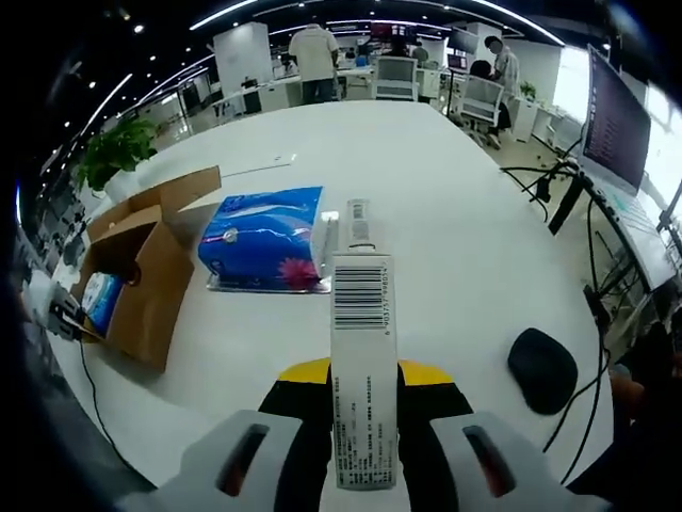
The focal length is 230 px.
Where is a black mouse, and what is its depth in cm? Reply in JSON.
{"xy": [531, 356], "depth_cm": 15.0}
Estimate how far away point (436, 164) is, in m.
0.384
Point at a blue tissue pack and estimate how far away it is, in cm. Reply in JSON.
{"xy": [261, 242], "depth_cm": 19.5}
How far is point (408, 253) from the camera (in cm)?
25.0
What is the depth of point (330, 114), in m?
0.638
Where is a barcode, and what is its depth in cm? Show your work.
Location: (358, 299)
Edges: (359, 267), (359, 329)
Size in pixels = 329 − 267 = 62 px
True size ≈ 2.7 cm
Depth = focal length × true size / size in pixels = 230 × 2.7 / 62 = 10.0 cm
